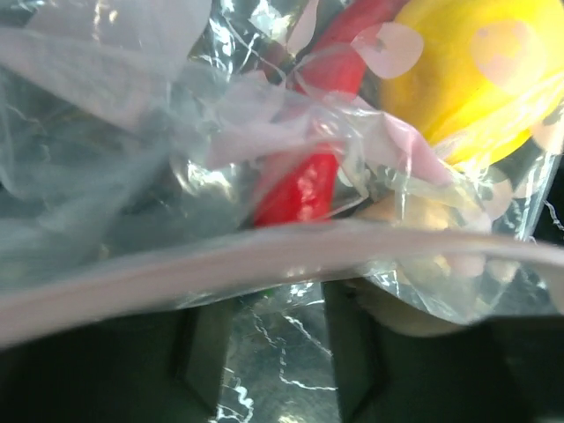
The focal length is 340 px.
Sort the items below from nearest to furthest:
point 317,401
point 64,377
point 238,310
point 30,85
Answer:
point 64,377 < point 30,85 < point 238,310 < point 317,401

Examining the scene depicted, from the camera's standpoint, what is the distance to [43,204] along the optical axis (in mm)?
123

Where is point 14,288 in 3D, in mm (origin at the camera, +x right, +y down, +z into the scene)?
(-100, 27, 126)

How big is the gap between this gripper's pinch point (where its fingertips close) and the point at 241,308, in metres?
0.032

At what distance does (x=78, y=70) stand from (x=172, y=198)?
0.056 metres

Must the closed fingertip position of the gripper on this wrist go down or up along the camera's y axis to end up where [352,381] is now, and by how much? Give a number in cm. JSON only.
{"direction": "down", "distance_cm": 2.8}

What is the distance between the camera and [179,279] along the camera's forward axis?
3.79 inches

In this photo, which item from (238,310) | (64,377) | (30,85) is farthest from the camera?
(238,310)

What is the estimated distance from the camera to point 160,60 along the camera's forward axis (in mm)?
131

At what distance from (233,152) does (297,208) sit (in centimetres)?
3.2

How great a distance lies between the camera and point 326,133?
12.3 cm

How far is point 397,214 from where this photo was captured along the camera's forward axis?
0.455 ft

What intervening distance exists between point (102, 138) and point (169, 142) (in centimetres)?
2.5

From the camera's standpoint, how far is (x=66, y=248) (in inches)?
4.98

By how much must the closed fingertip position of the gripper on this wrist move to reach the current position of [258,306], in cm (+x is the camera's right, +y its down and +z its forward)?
(-1.0, 2.4, 1.4)

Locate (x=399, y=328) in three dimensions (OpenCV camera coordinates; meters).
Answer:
(0.023, 0.023, 0.068)

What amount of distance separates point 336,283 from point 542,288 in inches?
7.81

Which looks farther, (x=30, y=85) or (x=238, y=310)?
(x=238, y=310)

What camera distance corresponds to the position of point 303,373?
176mm

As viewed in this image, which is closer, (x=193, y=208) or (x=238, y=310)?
(x=193, y=208)

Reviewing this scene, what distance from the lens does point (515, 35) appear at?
0.389ft

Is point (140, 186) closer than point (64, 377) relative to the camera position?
No

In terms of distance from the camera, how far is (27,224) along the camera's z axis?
122 mm

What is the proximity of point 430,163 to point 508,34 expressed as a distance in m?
0.050

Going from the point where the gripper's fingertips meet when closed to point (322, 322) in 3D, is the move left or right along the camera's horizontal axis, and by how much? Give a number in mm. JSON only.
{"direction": "right", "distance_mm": 22}

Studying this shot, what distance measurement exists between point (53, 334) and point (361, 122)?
11.8cm

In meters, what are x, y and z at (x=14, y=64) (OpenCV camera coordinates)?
(-0.092, -0.051, 0.117)
